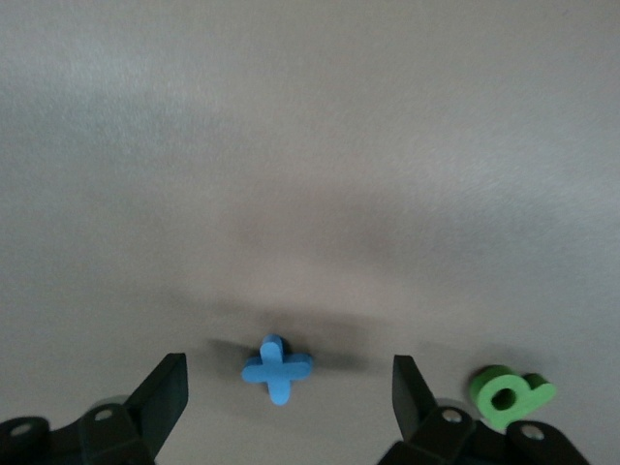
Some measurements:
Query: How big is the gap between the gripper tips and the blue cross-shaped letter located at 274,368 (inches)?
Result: 0.4in
